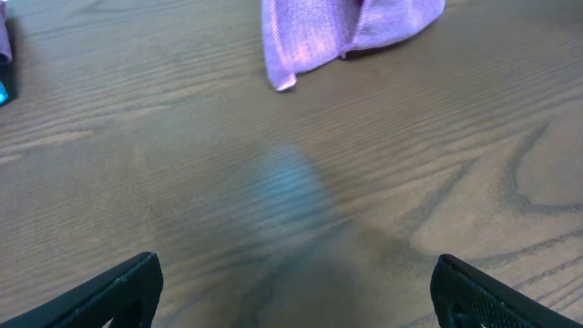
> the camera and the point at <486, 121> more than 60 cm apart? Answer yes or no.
no
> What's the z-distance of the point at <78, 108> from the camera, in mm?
approx. 292 mm
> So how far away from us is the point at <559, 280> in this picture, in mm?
approx. 181 mm
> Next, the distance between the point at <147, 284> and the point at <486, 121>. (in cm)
approx. 28.0 cm
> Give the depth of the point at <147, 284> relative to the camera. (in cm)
approx. 8.8 cm
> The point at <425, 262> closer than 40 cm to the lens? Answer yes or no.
yes
